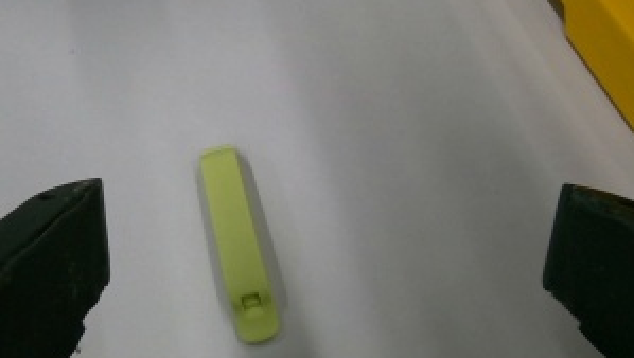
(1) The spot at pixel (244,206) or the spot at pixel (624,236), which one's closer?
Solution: spot at pixel (624,236)
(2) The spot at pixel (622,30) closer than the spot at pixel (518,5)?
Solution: Yes
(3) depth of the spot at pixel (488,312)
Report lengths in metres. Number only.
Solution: 0.152
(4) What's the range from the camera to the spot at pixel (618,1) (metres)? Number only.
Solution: 0.171
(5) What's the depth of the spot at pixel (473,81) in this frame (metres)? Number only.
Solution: 0.186
